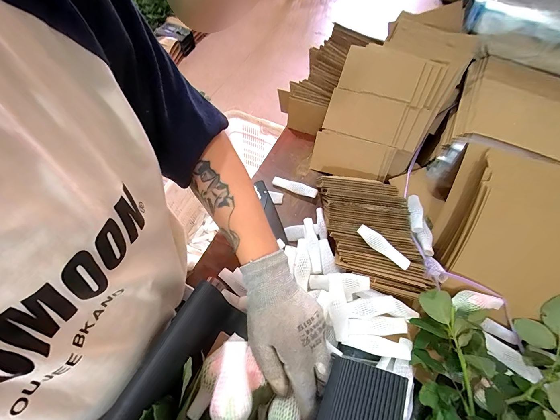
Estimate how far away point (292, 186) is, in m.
0.531
